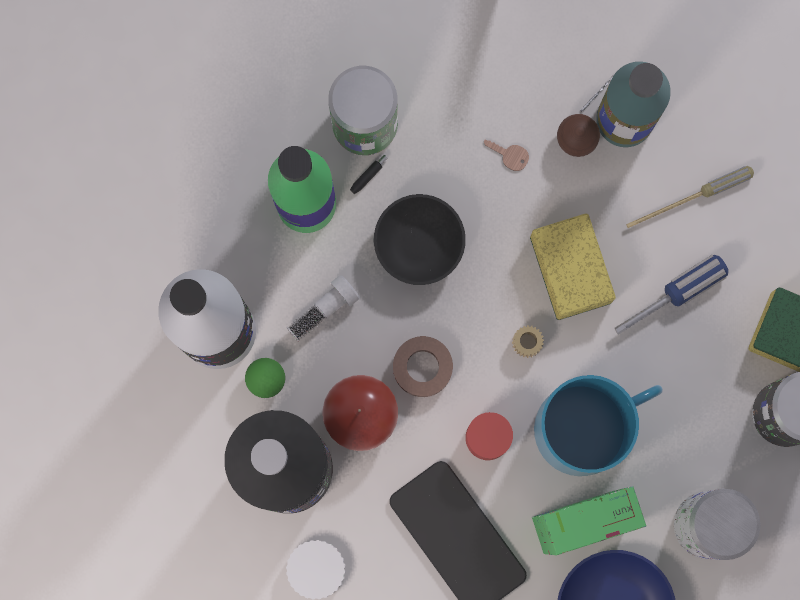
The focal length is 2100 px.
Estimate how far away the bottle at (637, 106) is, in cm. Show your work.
Actual size ≈ 5.6 cm
Endpoints: (606, 91), (659, 117)
Size in the image = √((659 − 606)² + (117 − 91)²) = 59 px
Depth = focal length × actual size / size in the image = 2100 × 5.6 / 59 = 199.3 cm
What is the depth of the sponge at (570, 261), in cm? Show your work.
Actual size ≈ 9.1 cm
Endpoints: (558, 222), (586, 310)
Size in the image = √((586 − 558)² + (310 − 222)²) = 92 px
Depth = focal length × actual size / size in the image = 2100 × 9.1 / 92 = 207.7 cm
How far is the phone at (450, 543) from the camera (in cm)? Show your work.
Actual size ≈ 6.9 cm
Endpoints: (429, 559), (486, 517)
Size in the image = √((486 − 429)² + (559 − 517)²) = 71 px
Depth = focal length × actual size / size in the image = 2100 × 6.9 / 71 = 204.1 cm
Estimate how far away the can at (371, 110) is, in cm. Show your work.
Actual size ≈ 6.4 cm
Endpoints: (330, 110), (397, 110)
Size in the image = 397 − 330 = 67 px
Depth = focal length × actual size / size in the image = 2100 × 6.4 / 67 = 200.6 cm
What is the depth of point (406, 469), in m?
2.072
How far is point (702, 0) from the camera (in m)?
2.126
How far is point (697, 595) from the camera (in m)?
2.058
